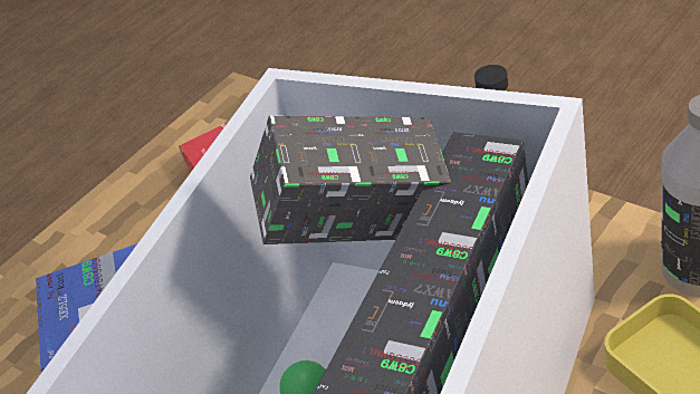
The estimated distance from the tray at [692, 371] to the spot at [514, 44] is 1487 mm.
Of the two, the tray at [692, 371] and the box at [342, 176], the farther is the tray.
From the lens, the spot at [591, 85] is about 2047 mm away.
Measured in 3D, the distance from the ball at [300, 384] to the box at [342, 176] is 214 mm.
